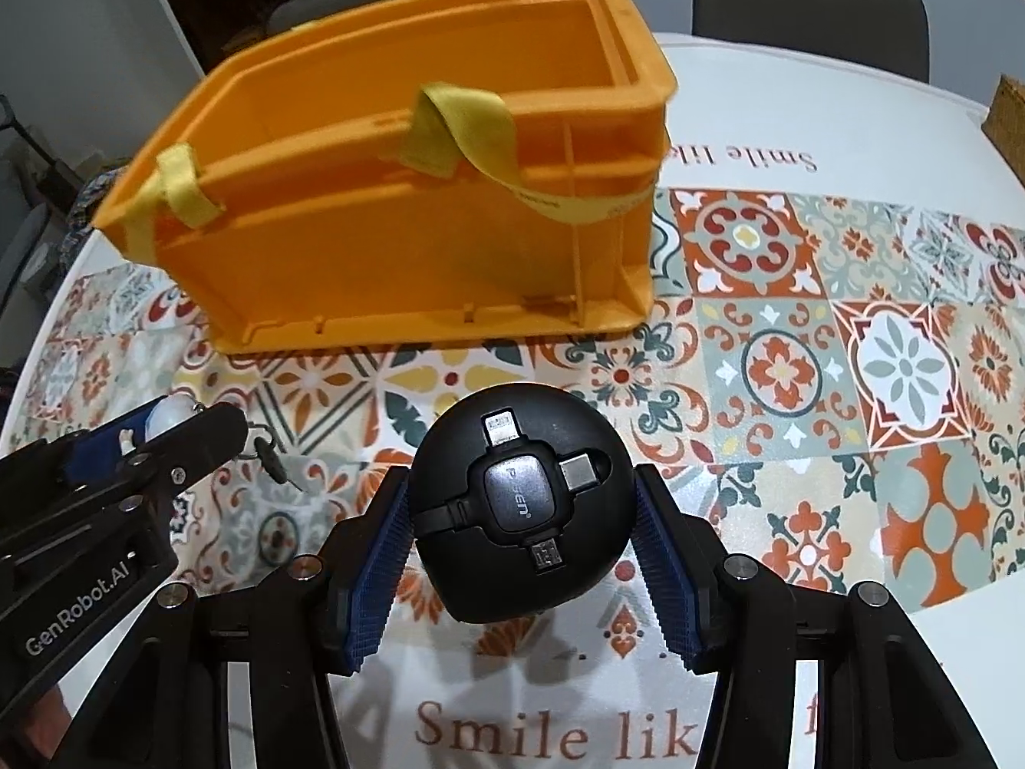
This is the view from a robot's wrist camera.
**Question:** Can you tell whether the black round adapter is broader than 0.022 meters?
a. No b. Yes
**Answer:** b.

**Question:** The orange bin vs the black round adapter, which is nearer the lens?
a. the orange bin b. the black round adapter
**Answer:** b.

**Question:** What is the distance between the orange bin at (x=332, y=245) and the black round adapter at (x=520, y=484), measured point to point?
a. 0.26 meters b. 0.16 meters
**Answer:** b.

